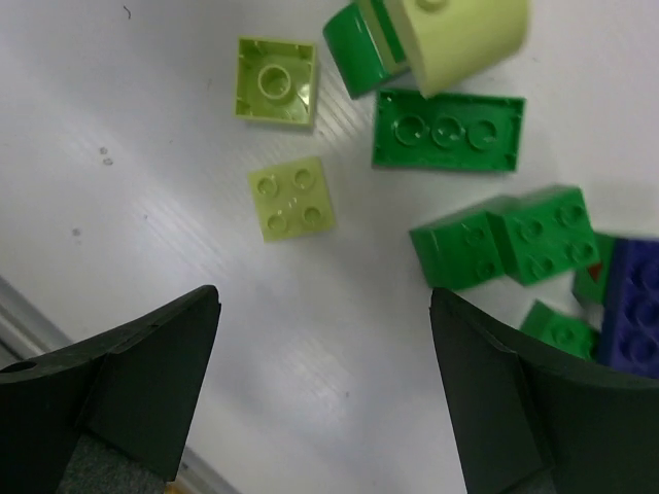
From where the picture was taken, the spot at (x=421, y=25) is about 0.105 meters away.
From the camera, the spot at (x=307, y=165) is more distant than the spot at (x=199, y=346) by 0.037 meters.
In this image, the depth of the spot at (x=188, y=356) is roughly 0.121 meters.
The vector from the spot at (x=251, y=362) to the spot at (x=81, y=328) has a length of 0.088 meters.
The camera sees the spot at (x=251, y=362) at a depth of 0.207 meters.
